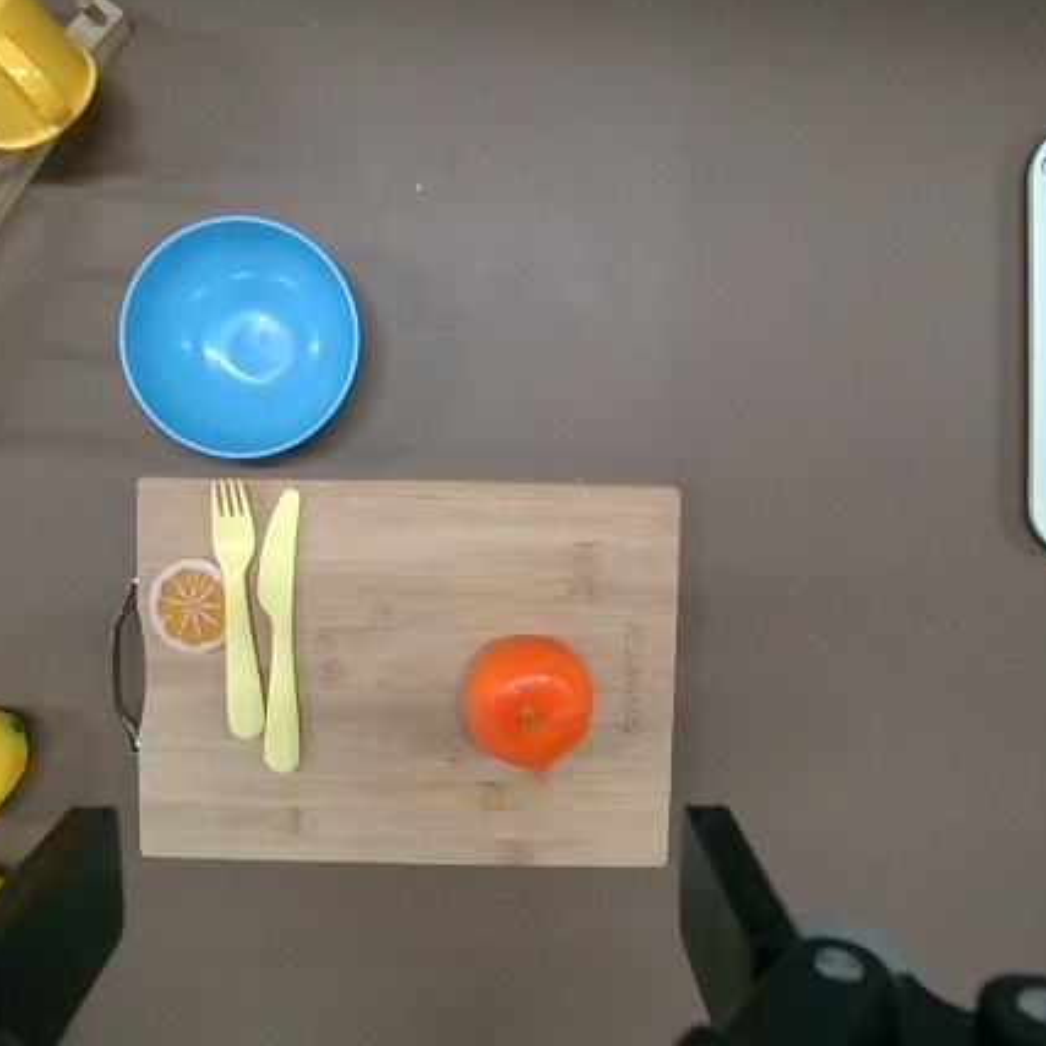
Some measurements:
**Question:** Does the orange at 530,701 surpass 50 mm in width? Format: JSON
**Answer:** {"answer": true}

